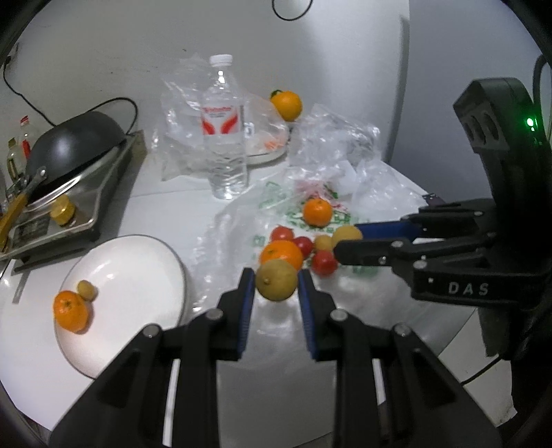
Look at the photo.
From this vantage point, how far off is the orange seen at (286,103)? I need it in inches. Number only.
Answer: 20.0
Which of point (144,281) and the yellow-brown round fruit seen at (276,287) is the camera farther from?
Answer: point (144,281)
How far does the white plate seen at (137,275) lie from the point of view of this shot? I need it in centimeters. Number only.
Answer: 20.4
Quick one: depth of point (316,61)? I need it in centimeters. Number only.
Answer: 53.8
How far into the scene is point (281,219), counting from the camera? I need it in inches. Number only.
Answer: 11.5
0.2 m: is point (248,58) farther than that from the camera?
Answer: Yes
